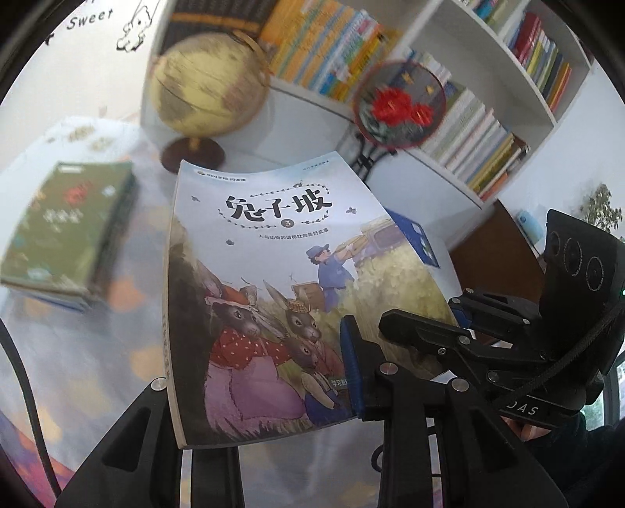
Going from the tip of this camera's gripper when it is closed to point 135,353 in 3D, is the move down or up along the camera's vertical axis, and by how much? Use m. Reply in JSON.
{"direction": "down", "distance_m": 0.064}

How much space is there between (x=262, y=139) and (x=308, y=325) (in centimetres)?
48.6

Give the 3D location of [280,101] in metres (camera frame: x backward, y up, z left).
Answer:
(-0.418, 0.330, 0.062)

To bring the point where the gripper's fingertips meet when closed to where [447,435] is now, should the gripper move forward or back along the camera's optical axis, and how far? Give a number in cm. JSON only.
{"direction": "back", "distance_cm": 7.8}

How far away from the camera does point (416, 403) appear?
0.062m

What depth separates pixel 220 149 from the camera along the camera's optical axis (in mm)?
440

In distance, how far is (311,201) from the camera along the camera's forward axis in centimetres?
19.8

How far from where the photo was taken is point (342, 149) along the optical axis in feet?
1.659

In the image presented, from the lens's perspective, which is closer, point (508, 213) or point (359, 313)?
point (359, 313)

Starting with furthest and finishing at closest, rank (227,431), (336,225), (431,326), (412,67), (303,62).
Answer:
(303,62), (412,67), (336,225), (431,326), (227,431)

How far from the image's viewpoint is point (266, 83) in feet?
1.035

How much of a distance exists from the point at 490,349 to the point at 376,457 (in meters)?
0.247

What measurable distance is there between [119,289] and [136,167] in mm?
258

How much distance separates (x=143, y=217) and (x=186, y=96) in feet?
0.605

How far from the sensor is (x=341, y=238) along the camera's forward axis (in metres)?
0.174

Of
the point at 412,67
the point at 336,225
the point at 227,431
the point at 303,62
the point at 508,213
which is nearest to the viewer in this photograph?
the point at 227,431

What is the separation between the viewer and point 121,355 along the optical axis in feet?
0.601

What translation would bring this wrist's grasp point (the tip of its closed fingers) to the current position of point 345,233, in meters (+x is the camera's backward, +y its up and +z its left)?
(-0.047, 0.055, -0.026)

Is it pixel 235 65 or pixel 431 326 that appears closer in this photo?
pixel 431 326

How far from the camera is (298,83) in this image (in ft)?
1.383

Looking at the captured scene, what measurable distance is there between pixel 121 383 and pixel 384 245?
0.286 m

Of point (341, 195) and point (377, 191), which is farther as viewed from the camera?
point (377, 191)

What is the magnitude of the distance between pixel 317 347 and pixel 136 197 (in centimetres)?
36.3

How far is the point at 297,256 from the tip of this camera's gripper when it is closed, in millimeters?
46

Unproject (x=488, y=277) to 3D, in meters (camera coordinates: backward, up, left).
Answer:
(-0.561, -0.047, -0.520)

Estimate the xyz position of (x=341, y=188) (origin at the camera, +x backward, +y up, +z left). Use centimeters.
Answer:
(-21.0, 6.5, -2.8)

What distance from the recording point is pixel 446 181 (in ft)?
1.784
